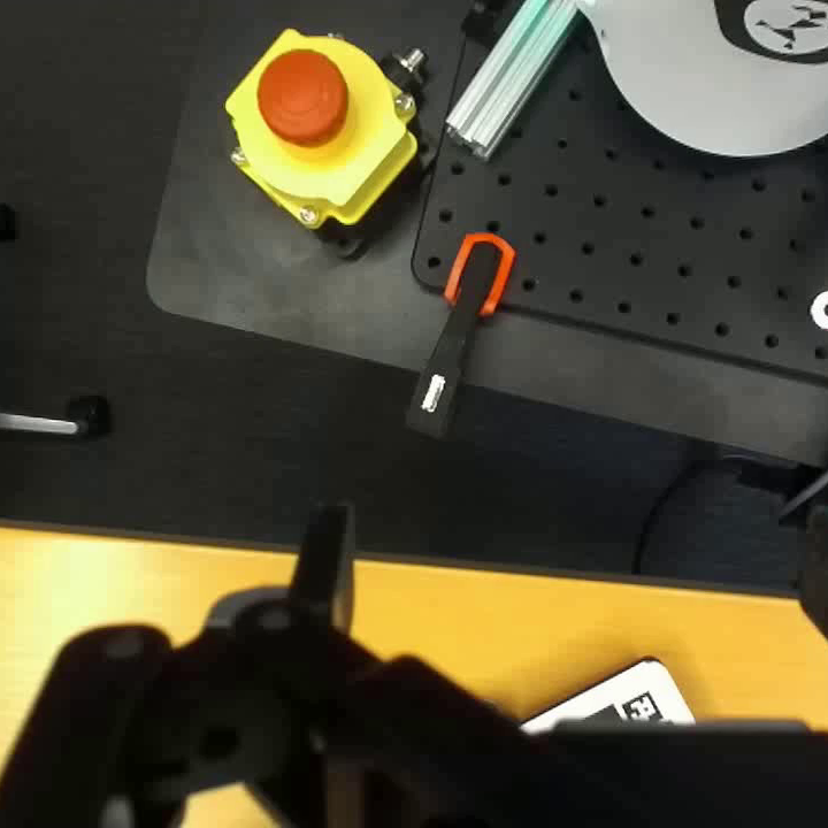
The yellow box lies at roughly 15in from the camera.
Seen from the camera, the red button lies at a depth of 14in.
